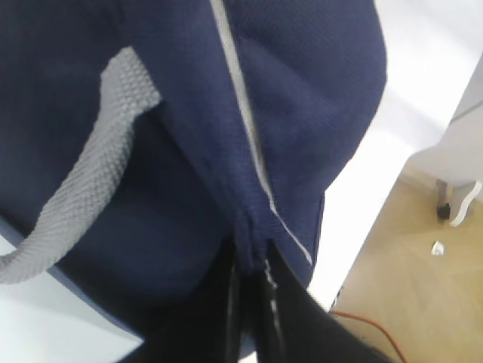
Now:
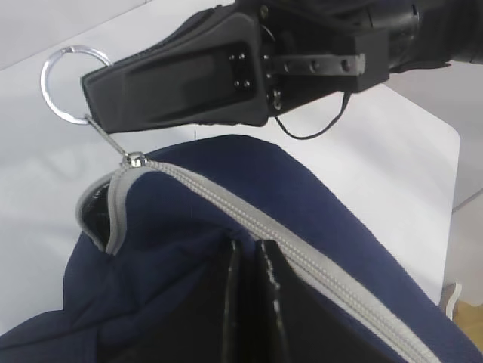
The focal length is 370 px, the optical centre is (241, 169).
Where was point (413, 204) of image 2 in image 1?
[443, 49]
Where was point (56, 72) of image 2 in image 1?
out of view
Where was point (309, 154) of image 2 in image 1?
out of view
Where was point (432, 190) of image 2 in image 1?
[469, 39]
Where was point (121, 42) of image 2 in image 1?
out of view
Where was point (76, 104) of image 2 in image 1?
out of view
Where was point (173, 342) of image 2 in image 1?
on the gripper
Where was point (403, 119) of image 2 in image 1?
out of view
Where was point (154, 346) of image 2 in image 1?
on the gripper
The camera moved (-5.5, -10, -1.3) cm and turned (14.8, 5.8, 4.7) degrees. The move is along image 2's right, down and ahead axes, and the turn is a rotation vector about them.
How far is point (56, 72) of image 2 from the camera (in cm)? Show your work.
Match in image 1: out of view, so can't triangulate
Estimated depth ≈ 50.9 cm
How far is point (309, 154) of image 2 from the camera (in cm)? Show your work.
Match in image 1: out of view, so can't triangulate
Estimated depth ≈ 58.5 cm
